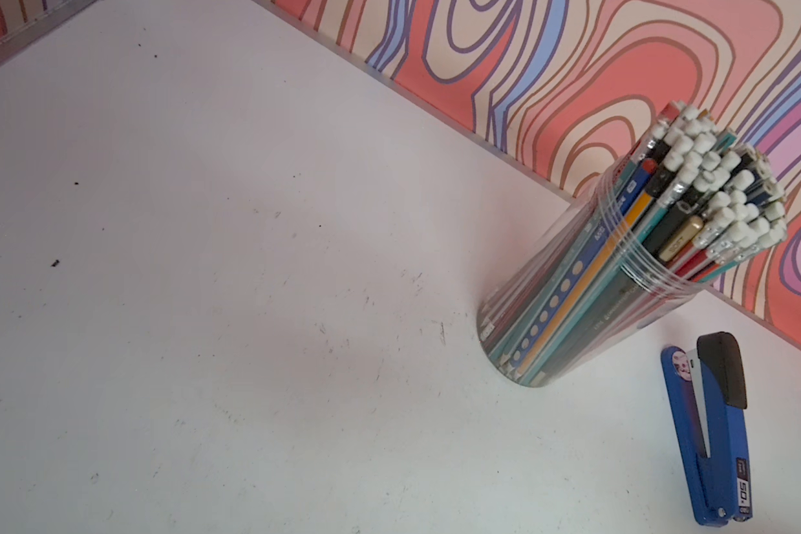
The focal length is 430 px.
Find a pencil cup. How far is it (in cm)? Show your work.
Position in the image: (591, 289)
Opposite edges: (539, 241), (612, 344)
Apparent size = √((612 − 539)² + (344 − 241)²) = 126 px
Real size ≈ 7.6 cm
Distance from the camera = focal length × real size / apparent size = 430 × 7.6 / 126 = 25.9 cm
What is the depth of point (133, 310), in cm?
23.3
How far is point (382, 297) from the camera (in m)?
0.307
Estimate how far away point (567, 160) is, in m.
0.462
